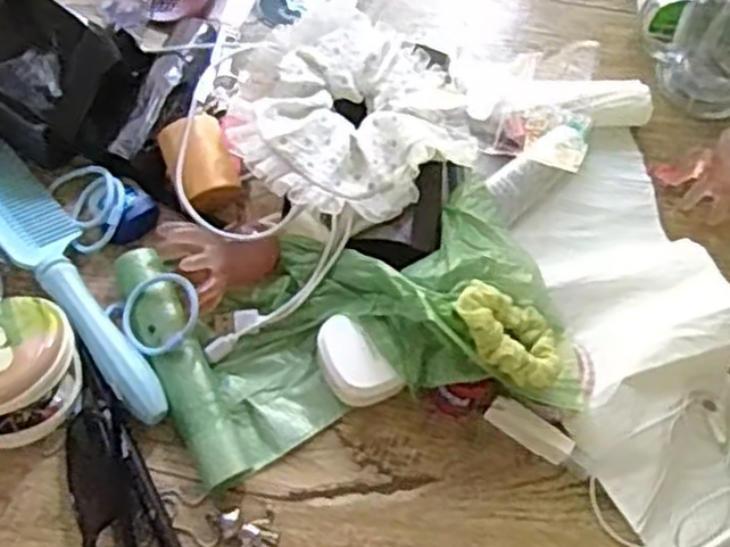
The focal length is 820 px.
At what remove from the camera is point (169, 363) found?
1.455 feet

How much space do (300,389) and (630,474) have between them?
7.21 inches

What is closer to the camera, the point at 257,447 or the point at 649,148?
the point at 257,447

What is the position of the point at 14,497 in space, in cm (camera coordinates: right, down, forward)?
(-18.2, 11.6, 42.2)

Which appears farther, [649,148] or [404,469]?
[649,148]

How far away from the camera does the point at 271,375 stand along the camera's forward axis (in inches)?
18.59

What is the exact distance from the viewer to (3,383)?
400mm

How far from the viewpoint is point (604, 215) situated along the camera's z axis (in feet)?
1.79

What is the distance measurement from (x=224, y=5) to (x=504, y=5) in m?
0.21

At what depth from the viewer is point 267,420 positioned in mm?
453

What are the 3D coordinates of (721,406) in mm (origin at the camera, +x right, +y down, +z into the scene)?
(204, 76, 491)

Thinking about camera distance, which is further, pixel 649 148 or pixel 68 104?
pixel 649 148

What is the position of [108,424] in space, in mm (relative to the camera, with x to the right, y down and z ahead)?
(-133, 79, 423)

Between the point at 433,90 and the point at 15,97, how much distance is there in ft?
0.84

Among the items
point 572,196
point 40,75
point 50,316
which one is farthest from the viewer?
point 572,196

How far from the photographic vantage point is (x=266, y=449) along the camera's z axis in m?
0.45

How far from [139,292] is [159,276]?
0.01 metres

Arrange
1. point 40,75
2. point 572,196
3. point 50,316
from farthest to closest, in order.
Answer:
1. point 572,196
2. point 40,75
3. point 50,316

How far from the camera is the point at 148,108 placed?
19.76 inches

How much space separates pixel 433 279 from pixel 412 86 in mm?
136

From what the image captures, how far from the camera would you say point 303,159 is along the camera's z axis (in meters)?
0.47

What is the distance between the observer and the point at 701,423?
48.3 cm

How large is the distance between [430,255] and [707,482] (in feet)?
0.64
